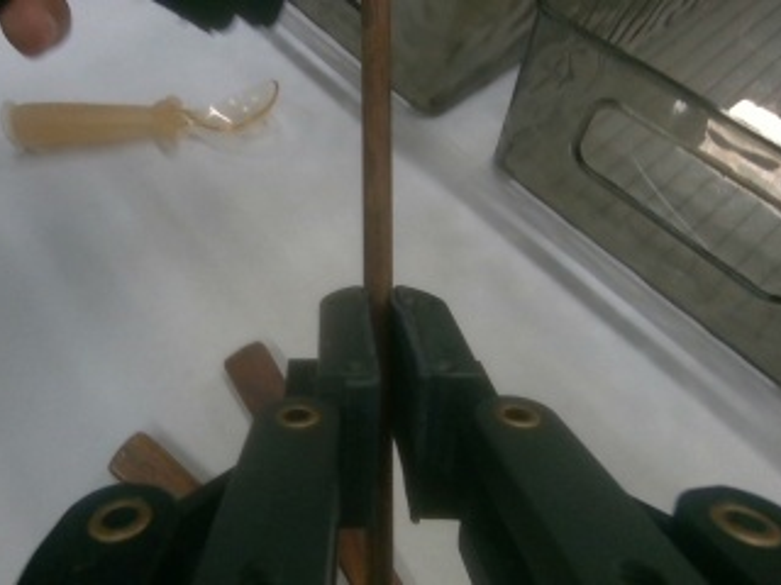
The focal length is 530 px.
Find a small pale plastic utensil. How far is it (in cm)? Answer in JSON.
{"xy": [45, 125], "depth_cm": 24.4}
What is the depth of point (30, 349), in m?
0.205
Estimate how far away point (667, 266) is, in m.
0.189
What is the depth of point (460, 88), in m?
0.245
